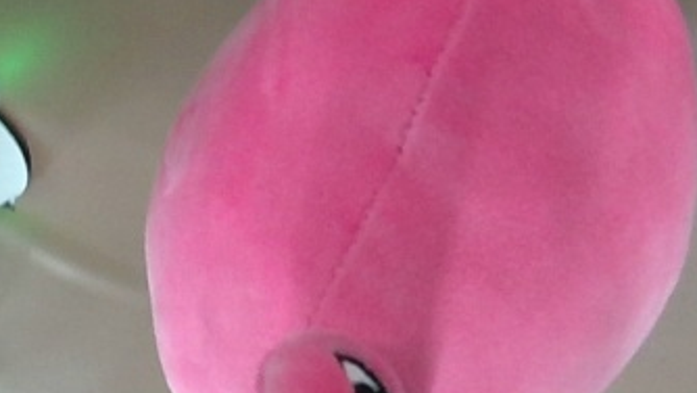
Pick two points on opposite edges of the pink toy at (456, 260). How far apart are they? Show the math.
Physical size ≈ 12.1 cm
Opposite edges: (192, 94), (623, 365)
Size in the image = √((623 − 192)² + (365 − 94)²) = 509 px
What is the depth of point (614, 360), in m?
0.18
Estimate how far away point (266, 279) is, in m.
0.16
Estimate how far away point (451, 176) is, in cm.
16.8
